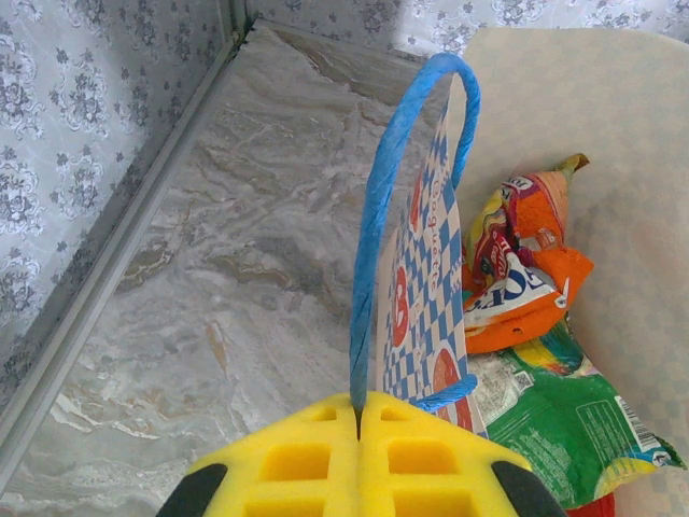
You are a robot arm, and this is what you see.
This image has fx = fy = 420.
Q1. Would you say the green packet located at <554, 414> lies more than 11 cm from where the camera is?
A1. Yep.

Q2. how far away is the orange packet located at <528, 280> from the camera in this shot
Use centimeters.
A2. That's 27.0 cm.

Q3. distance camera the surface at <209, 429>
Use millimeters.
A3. Maybe 367 mm.

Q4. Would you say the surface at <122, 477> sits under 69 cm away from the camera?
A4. Yep.

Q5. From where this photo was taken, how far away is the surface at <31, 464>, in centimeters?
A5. Its depth is about 34.0 cm.

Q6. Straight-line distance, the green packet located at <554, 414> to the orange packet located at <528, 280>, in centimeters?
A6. I'd say 9.1 cm.

